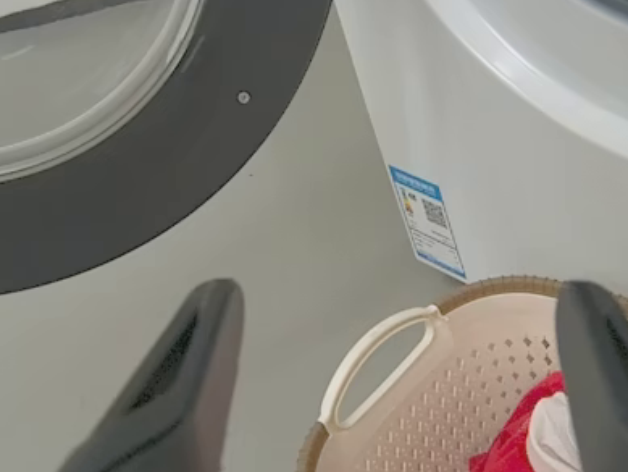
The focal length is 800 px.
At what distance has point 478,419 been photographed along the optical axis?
55.4 centimetres

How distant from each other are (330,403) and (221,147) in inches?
6.90

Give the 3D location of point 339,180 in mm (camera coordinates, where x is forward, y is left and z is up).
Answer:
(955, -30, 69)

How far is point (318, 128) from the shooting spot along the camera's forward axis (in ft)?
3.448

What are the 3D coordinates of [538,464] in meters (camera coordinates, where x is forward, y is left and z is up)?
(0.446, -0.125, -0.127)

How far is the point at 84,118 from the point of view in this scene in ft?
1.533

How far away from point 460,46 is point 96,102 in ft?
0.768

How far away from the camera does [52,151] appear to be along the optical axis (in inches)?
18.55

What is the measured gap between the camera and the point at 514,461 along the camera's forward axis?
0.469 metres

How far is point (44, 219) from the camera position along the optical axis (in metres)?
0.493

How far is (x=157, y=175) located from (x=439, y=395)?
0.236 meters

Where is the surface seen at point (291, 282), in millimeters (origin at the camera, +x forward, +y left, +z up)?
(837, 24, -46)

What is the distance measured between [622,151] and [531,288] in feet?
0.375

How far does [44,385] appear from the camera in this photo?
842mm

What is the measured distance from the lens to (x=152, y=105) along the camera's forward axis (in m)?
0.480

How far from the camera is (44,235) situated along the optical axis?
0.500m

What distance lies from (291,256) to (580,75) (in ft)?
1.493

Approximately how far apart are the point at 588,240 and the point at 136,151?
1.005ft
